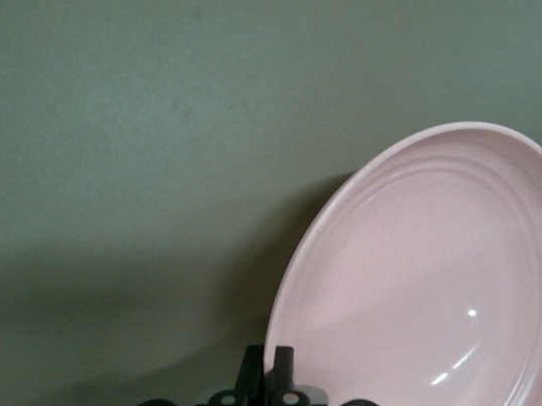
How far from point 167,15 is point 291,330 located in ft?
0.50

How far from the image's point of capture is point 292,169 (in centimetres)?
20.3

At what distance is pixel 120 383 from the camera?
0.18m

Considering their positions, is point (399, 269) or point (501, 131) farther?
point (399, 269)

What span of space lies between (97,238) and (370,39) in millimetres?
173

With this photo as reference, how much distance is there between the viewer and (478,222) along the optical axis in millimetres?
194

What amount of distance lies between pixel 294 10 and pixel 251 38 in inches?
1.13

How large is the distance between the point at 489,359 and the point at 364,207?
118 mm

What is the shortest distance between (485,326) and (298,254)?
0.407ft

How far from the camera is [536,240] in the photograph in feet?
0.64

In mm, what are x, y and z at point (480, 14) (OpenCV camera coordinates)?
(132, -119, 244)

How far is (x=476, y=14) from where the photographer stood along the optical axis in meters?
0.24

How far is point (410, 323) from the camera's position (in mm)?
194

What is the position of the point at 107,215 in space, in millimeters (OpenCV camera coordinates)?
(-71, 5, 175)

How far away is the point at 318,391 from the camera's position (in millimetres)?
172

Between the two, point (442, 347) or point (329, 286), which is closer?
point (329, 286)

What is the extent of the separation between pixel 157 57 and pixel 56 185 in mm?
71

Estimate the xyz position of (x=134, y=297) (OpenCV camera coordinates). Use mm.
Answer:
(-61, 43, 178)

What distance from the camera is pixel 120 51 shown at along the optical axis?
177 mm

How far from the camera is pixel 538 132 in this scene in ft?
0.86

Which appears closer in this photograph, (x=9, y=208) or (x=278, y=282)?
(x=9, y=208)
